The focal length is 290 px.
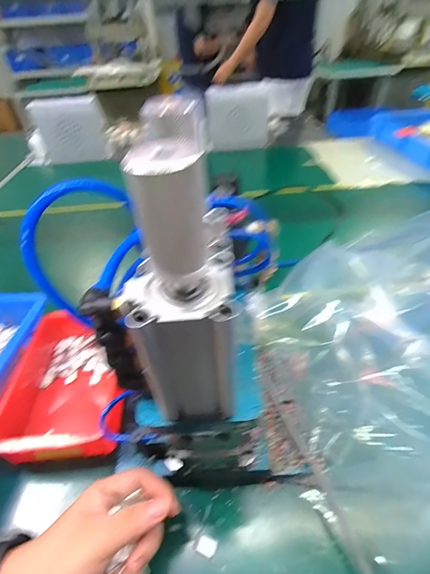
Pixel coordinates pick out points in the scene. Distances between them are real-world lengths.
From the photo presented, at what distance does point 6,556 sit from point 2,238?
766mm

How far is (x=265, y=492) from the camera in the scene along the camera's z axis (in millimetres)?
317

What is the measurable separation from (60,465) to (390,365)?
44.6cm

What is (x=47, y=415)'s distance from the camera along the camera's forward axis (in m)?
0.389

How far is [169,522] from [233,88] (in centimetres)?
122.7

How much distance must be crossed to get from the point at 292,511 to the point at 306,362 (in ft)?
0.592

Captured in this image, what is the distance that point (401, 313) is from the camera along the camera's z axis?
1.515 ft

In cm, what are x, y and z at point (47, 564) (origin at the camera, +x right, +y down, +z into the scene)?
(-12.7, 21.0, 22.3)

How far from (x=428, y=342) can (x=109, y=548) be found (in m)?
0.454

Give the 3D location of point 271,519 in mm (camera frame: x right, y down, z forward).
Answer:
(58, 237, 300)

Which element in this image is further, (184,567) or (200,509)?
(200,509)

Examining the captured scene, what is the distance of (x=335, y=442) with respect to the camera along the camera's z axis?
1.108ft

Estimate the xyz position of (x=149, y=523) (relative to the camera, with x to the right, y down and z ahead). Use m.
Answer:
(-0.054, 0.192, 0.240)

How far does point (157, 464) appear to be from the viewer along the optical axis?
0.314 meters

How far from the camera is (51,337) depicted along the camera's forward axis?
45.4cm

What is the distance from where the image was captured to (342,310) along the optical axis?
18.28 inches

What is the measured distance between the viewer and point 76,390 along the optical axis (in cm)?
41.0

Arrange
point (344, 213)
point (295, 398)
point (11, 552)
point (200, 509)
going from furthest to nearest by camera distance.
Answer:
point (344, 213) > point (295, 398) > point (200, 509) > point (11, 552)

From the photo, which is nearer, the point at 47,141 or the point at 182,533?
the point at 182,533

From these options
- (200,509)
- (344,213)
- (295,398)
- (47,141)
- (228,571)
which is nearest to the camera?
(228,571)

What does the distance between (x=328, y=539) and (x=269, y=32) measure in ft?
7.121

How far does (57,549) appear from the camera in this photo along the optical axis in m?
0.229

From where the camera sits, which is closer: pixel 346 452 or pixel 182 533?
pixel 182 533
